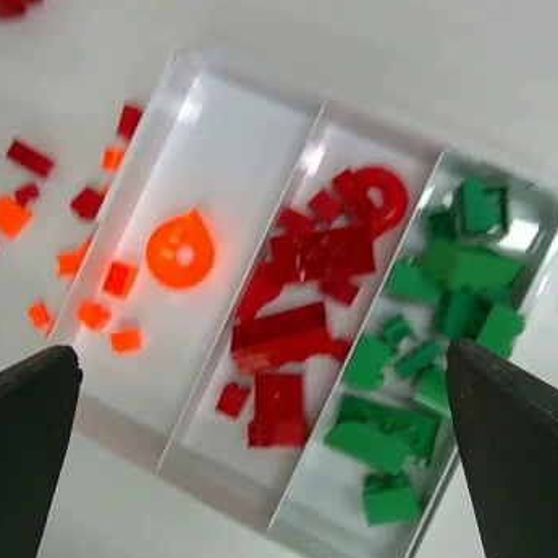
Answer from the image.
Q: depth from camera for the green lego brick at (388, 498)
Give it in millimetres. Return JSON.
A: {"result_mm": 384}
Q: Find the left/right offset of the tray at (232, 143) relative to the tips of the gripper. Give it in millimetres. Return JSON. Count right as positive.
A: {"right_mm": -29}
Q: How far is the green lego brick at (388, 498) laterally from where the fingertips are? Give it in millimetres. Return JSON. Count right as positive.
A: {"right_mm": 69}
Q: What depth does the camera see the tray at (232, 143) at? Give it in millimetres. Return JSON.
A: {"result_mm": 443}
